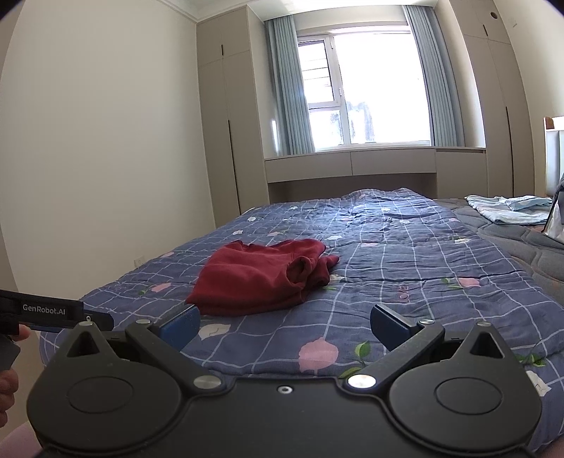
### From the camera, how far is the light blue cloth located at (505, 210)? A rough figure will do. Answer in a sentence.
In camera coordinates, the light blue cloth located at (505, 210) has a depth of 0.9 metres.

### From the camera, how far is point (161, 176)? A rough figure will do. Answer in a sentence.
In camera coordinates, point (161, 176) has a depth of 1.7 metres.

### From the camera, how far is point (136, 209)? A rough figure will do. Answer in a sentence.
In camera coordinates, point (136, 209) has a depth of 1.5 metres.

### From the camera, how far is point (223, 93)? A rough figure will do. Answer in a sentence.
In camera coordinates, point (223, 93) has a depth of 2.0 metres.

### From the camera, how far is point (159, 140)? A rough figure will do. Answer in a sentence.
In camera coordinates, point (159, 140) has a depth of 1.7 metres.

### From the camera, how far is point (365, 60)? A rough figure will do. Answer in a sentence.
In camera coordinates, point (365, 60) has a depth of 2.2 metres.

